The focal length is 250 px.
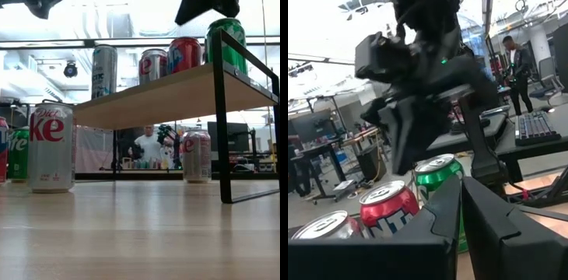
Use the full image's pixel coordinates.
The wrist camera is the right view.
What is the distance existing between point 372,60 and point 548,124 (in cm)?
94.4

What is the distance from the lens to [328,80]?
5043 millimetres

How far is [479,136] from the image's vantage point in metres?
0.61

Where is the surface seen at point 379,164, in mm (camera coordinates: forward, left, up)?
(4259, 810, -412)

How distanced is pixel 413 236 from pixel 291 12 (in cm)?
451.9

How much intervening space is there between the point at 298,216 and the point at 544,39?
5.20 metres

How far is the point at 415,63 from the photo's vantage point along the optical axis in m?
0.27

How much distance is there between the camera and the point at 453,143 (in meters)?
1.04

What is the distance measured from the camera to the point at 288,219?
3736 mm

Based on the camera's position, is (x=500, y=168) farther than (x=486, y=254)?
Yes

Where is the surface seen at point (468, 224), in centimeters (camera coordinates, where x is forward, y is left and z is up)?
(8.8, -1.4, -3.0)

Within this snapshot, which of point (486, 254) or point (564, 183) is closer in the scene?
point (486, 254)

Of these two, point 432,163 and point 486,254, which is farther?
point 432,163

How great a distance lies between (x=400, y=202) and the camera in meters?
0.27

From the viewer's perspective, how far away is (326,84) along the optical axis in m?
5.06

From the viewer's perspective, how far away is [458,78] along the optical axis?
0.696 ft

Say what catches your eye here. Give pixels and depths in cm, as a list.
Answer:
- keyboard [540, 127]: 99.5 cm
